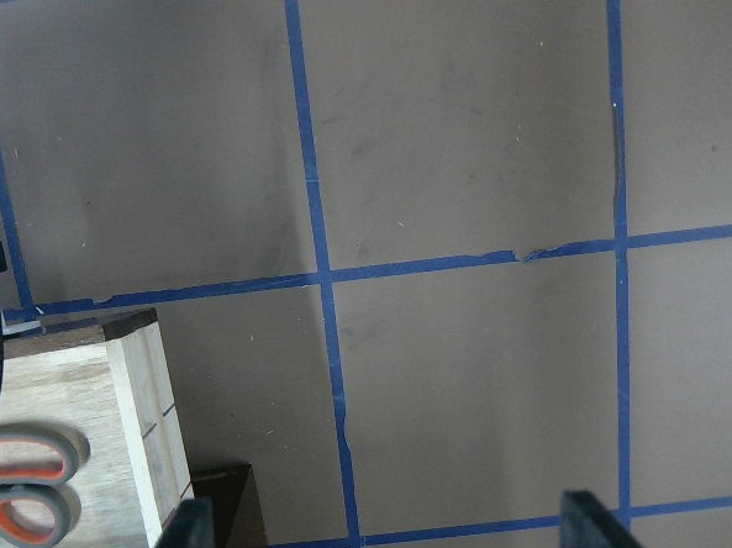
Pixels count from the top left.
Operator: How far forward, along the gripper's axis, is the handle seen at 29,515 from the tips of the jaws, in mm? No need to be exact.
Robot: 193 millimetres more.
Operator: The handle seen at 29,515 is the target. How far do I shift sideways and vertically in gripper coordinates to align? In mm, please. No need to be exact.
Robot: Go 212 millimetres left and 102 millimetres down.
